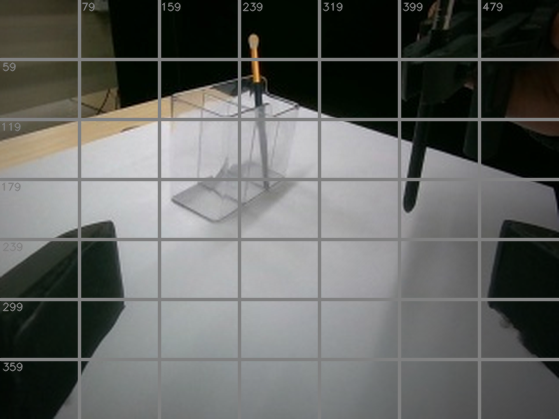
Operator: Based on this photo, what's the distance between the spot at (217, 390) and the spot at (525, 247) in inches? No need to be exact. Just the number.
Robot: 7
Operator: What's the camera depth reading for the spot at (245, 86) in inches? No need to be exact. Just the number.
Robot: 15
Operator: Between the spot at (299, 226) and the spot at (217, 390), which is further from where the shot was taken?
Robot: spot at (299, 226)
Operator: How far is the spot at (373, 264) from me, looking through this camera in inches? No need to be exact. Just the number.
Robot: 13
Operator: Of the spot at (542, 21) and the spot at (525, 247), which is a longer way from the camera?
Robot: spot at (542, 21)
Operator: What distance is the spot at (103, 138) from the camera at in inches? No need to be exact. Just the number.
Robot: 17
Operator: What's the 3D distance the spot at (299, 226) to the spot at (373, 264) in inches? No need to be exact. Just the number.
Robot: 3
